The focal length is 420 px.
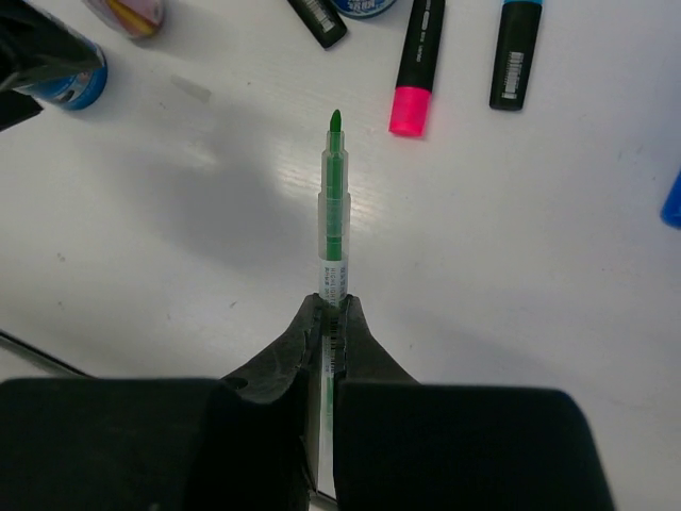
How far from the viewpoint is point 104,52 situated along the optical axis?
1.164 ft

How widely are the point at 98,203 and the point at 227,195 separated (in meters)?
0.118

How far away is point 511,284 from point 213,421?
0.304 metres

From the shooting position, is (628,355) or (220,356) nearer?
(628,355)

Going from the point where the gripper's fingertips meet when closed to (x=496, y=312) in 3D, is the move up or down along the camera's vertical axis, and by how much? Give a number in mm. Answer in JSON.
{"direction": "down", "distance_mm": 26}

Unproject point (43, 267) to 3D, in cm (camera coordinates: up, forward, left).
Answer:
(-1.4, 36.4, 27.0)

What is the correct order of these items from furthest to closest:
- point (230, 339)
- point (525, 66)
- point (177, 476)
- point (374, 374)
point (230, 339) → point (525, 66) → point (374, 374) → point (177, 476)

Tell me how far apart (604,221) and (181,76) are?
35.1 centimetres

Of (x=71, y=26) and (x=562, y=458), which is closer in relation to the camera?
(x=562, y=458)

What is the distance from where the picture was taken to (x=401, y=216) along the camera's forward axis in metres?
0.320

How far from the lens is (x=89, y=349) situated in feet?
1.174

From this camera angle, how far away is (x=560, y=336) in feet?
0.998

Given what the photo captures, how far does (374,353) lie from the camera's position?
0.300ft

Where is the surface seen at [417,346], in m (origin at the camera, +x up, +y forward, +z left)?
(-0.072, 0.319, -0.052)

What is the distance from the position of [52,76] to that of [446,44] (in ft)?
0.843

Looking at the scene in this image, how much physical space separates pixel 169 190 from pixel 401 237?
19.6 centimetres

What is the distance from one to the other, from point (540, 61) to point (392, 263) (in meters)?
0.186

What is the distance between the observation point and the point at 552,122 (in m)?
0.305

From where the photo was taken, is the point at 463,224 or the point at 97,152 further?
the point at 97,152

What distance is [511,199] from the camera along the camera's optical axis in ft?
1.014

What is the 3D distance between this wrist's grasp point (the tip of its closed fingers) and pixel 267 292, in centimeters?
19.6

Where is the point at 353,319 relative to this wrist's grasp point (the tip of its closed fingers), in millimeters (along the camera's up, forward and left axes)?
(0, -33, -7)

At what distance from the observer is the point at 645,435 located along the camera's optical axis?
296mm

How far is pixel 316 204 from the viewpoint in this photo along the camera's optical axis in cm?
33.0

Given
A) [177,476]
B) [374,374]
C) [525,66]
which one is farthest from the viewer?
[525,66]

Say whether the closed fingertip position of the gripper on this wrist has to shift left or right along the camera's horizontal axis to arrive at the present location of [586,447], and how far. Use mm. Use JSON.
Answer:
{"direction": "right", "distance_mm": 24}

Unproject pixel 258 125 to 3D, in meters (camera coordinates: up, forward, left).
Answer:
(0.103, 0.336, 0.074)
